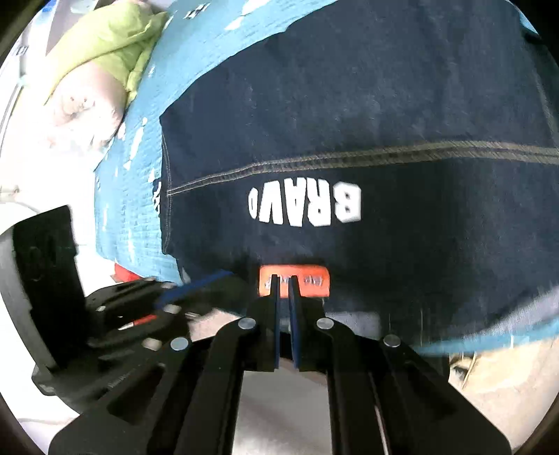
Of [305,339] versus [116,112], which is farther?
[116,112]

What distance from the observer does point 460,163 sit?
4.00 inches

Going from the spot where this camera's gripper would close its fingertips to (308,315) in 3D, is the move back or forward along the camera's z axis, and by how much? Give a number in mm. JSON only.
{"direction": "back", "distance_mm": 42}

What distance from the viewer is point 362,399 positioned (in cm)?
4.2

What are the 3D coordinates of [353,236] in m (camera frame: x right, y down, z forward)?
(0.054, 0.005, 0.155)

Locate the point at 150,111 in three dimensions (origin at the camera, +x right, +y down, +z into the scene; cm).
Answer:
(-32.0, -28.9, 40.9)

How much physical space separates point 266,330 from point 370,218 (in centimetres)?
10.8

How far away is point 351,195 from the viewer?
0.153 m

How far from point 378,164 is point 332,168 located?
0.037 m

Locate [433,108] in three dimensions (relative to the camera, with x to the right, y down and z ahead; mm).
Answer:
(110, -86, 107)

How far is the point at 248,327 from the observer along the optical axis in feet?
0.248

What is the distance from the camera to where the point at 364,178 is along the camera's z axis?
14.7cm

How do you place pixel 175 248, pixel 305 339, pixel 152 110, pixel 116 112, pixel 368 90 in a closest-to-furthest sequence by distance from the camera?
pixel 305 339, pixel 368 90, pixel 175 248, pixel 152 110, pixel 116 112

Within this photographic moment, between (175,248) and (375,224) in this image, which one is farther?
(175,248)

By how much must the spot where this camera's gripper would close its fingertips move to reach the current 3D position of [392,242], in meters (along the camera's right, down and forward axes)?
(0.078, -0.027, 0.008)

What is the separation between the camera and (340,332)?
0.072m

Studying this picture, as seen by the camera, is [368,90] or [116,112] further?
[116,112]

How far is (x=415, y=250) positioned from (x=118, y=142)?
93.6 centimetres

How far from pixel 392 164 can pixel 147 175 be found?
470 millimetres

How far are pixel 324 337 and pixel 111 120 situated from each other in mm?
941

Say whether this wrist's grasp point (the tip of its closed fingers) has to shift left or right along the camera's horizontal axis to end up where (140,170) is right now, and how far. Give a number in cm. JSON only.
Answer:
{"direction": "left", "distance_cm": 34.4}

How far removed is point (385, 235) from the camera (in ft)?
0.459

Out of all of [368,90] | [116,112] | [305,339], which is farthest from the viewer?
[116,112]

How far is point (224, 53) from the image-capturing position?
9.45 inches

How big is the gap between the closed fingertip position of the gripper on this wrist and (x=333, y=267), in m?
0.055

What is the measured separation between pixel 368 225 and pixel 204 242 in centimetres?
19.9

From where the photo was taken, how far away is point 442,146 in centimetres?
10.8
